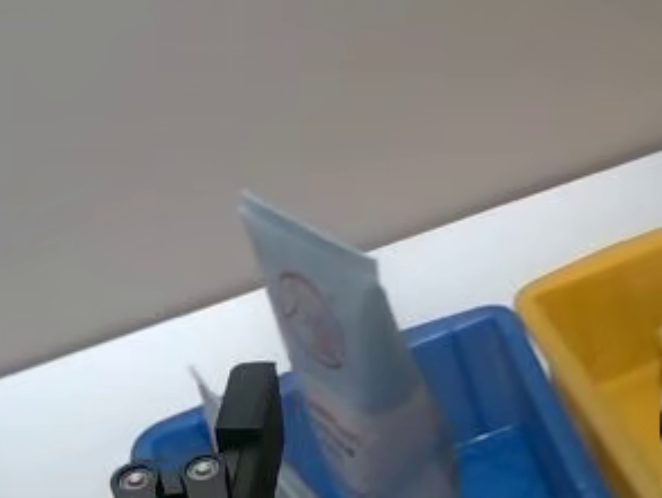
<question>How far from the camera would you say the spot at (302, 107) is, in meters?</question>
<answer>0.512 m, roughly.</answer>
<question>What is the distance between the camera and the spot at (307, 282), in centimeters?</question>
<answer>Its depth is about 28.6 cm.</answer>
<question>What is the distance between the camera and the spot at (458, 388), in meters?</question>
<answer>It's 0.392 m away.</answer>
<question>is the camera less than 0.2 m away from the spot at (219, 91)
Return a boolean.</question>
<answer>False</answer>
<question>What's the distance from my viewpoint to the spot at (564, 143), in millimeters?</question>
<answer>I'd say 558 mm.</answer>
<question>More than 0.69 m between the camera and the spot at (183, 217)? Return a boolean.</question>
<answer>False</answer>
